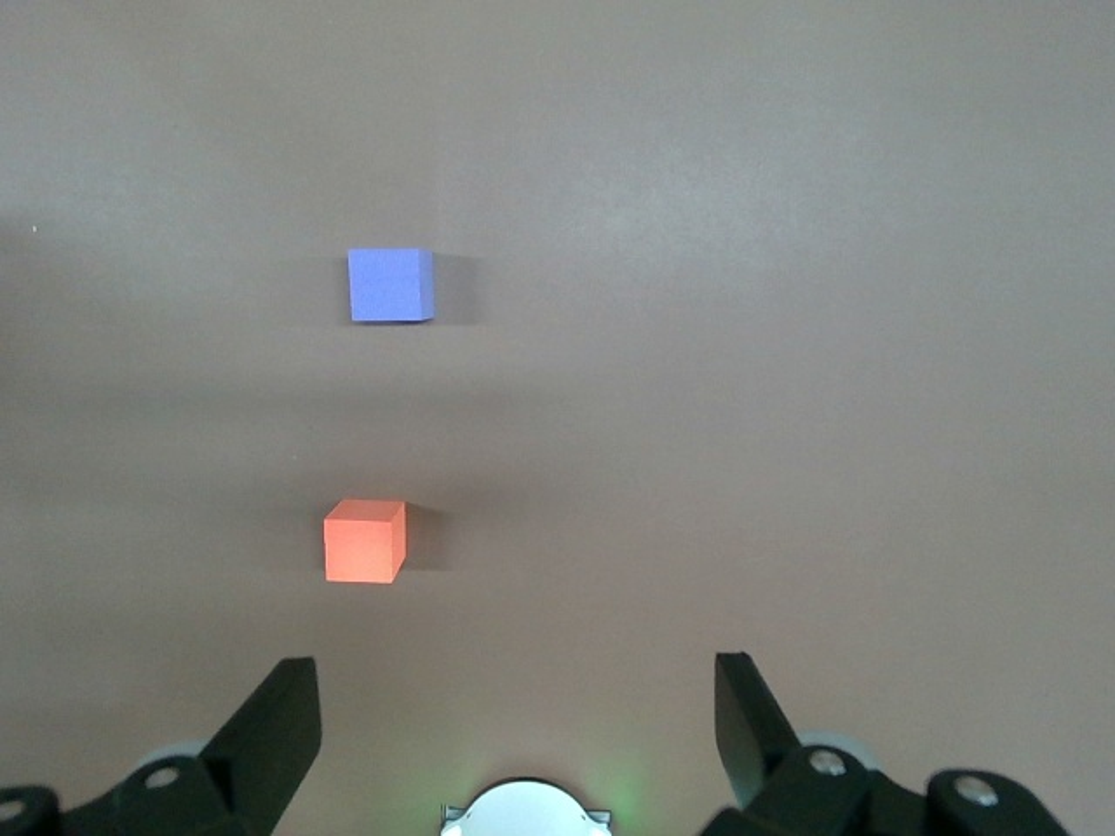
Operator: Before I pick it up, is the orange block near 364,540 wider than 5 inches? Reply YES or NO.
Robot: NO.
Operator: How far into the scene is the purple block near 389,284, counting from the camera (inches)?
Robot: About 22.3 inches.
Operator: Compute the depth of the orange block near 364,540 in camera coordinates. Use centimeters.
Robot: About 61.1 centimeters.
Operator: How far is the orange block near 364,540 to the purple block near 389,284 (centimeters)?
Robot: About 23.0 centimeters.
